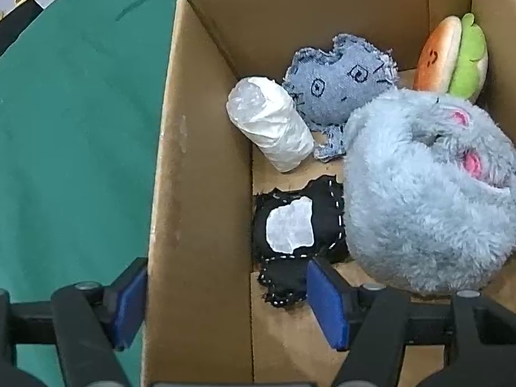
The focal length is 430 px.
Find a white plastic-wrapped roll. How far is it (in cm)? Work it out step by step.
Location: (260, 108)
Edge pixels: (237, 83), (306, 157)
Size in pixels = sqrt((306 - 237)**2 + (157 - 83)**2) = 101 px
Physical size ~ 5.0 cm
Depth = focal length * physical size / size in pixels = 430 * 5.0 / 101 = 21.3 cm
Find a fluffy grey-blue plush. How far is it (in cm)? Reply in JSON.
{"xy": [441, 197], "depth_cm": 12.8}
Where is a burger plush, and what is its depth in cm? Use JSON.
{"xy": [454, 55], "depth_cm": 16.8}
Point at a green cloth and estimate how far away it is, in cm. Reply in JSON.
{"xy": [29, 197], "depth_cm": 34.6}
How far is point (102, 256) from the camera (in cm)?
28.1
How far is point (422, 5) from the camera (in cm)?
18.7
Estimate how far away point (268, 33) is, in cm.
21.1
